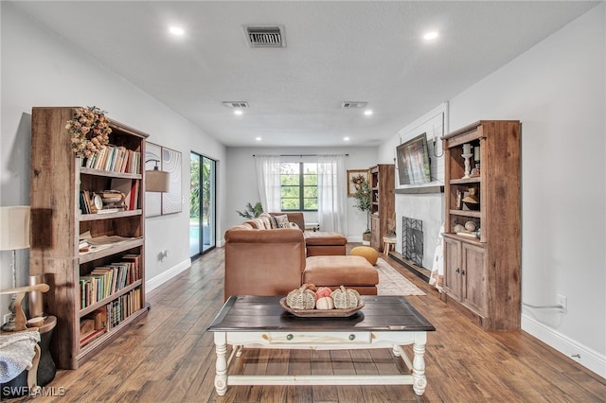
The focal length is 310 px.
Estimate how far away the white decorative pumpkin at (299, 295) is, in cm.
201.4
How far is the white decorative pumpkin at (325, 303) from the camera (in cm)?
200.6
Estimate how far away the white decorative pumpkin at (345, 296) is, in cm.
200.6
